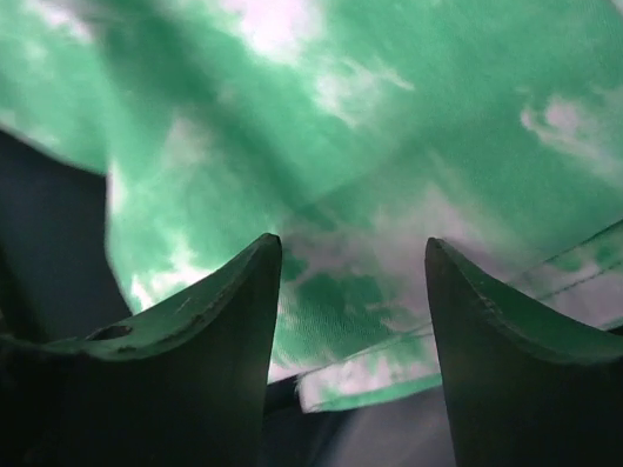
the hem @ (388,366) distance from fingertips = 4.9cm
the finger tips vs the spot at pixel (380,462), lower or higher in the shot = higher
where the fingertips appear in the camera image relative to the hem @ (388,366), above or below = above
